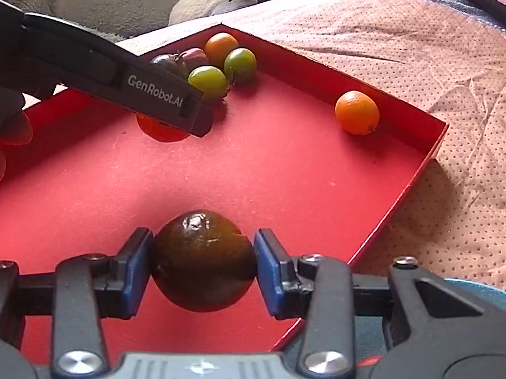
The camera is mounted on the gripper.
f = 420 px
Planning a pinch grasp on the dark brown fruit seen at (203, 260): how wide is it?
Around 3.1 centimeters.
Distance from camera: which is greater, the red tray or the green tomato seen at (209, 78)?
The green tomato.
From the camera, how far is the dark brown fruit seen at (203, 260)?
Around 12.1 centimeters.
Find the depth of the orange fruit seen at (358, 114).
Around 29.7 centimeters.
